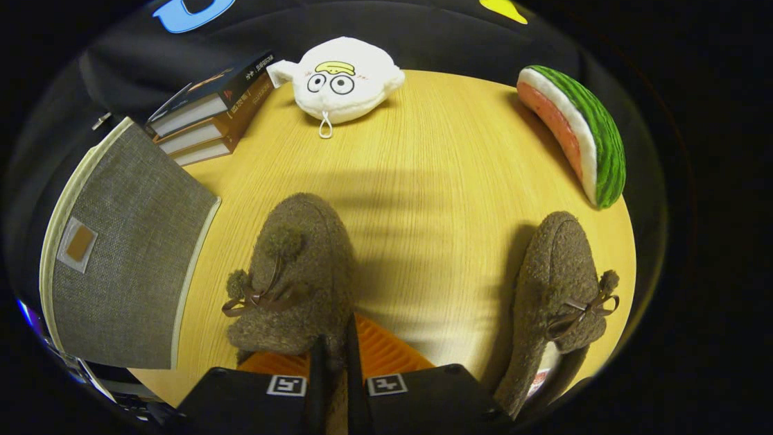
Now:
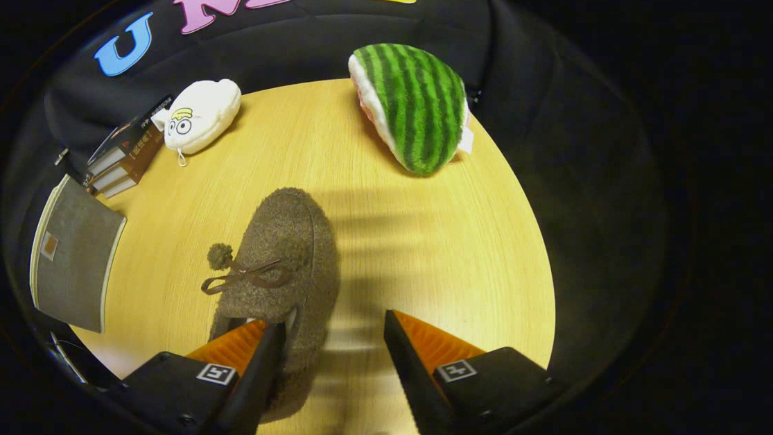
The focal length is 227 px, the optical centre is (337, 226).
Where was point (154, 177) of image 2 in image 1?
[263, 147]
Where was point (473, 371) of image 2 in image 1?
on the gripper
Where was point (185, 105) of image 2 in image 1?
[337, 59]
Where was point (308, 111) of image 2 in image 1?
[478, 108]
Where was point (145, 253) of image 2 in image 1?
hidden
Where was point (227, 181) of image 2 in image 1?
[426, 172]
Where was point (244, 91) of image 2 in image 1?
hidden
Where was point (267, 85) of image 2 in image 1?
hidden
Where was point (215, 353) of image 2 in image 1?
on the gripper
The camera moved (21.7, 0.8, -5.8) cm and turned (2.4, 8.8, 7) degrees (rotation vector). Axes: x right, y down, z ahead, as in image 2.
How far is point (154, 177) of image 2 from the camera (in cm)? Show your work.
Same point in image 1: (263, 147)
Lens distortion: too large to triangulate
Depth by eye ≈ 36.5 cm
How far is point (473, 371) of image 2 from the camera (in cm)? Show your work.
Same point in image 1: it moves with the camera, so can't triangulate
Depth by eye ≈ 5.6 cm
